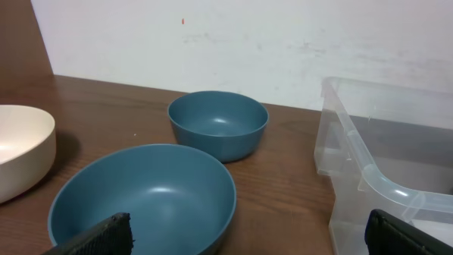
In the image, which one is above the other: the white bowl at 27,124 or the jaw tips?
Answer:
The white bowl at 27,124
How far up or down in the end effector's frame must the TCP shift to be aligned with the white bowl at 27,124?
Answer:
6.4 centimeters down
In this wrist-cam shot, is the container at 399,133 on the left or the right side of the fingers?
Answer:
Right
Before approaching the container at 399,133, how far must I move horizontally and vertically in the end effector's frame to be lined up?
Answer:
26.7 centimeters to the right; 10.6 centimeters down
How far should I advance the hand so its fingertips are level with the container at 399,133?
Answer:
31.0 centimeters
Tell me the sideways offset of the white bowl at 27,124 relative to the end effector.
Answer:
30.8 centimeters to the left
